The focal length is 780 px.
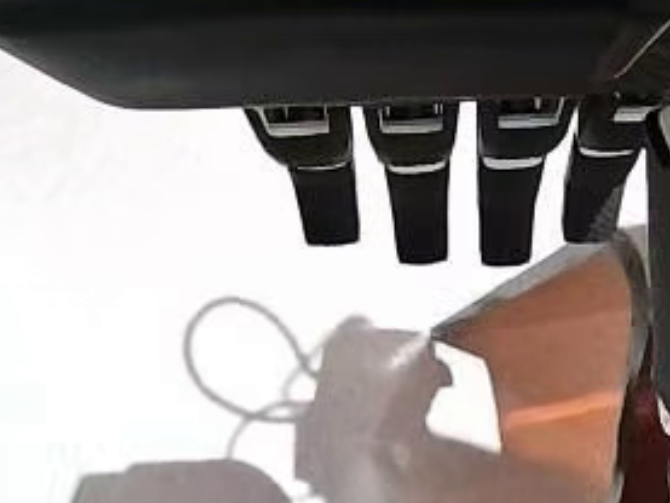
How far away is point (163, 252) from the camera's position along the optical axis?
0.601 meters

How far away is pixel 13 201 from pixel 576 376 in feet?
1.415

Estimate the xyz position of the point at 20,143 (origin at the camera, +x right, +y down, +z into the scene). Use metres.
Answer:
(-0.226, -0.077, 0.629)

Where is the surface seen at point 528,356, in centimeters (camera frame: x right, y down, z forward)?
(14.7, 8.0, 58.2)

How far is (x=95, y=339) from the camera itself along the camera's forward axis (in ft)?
1.887

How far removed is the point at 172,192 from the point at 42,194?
90 millimetres

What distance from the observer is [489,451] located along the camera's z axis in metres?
0.554

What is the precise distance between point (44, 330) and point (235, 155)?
0.186m

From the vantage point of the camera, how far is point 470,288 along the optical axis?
0.601m

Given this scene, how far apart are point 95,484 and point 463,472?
0.247 m

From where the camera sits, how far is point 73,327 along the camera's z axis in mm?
578

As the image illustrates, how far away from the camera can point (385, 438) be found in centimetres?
55.5

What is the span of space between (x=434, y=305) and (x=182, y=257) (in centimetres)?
18.8

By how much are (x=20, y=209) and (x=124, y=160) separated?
0.079 metres

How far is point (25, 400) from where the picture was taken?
1.835 feet

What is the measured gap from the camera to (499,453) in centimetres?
55.4

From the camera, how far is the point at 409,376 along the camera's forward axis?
57.3cm

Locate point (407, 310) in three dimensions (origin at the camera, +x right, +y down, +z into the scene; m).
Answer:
(0.055, 0.045, 0.592)
